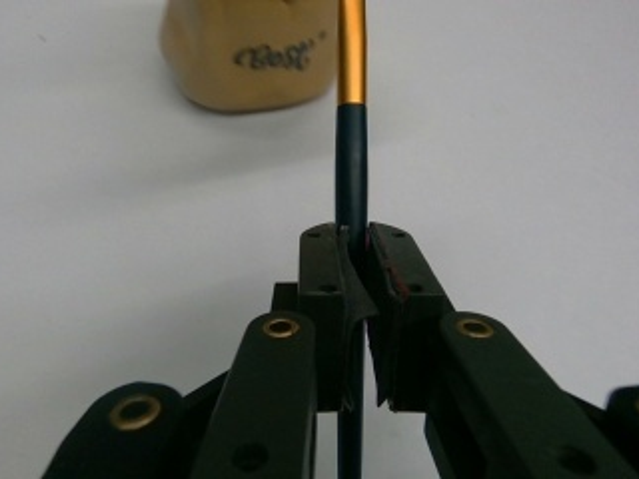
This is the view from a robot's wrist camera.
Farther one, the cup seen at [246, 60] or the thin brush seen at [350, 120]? the cup
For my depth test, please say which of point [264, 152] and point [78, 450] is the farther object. point [264, 152]
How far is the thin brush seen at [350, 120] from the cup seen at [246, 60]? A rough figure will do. approx. 105 mm
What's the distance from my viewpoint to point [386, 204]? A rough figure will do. approx. 188 mm
